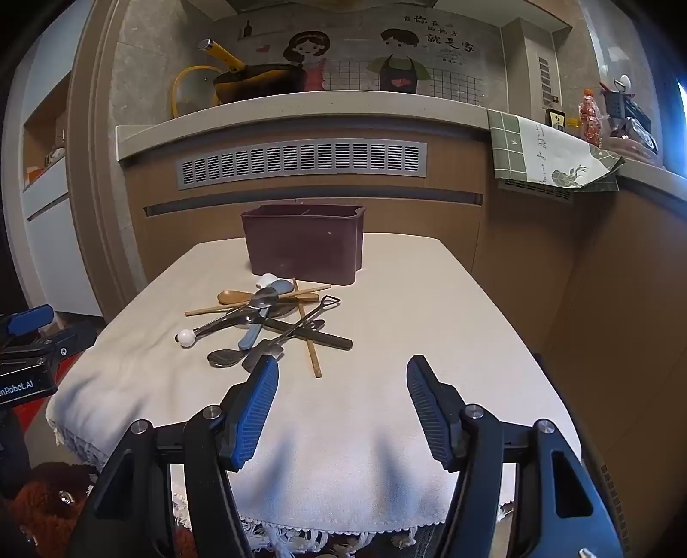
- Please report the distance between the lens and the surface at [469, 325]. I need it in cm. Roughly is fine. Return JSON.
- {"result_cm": 30}
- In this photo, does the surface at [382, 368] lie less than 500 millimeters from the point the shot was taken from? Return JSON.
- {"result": true}
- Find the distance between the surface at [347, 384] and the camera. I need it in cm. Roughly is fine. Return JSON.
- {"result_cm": 23}
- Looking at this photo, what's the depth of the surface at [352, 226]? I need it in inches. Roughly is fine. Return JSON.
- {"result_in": 14}
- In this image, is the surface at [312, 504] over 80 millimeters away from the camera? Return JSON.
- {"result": true}
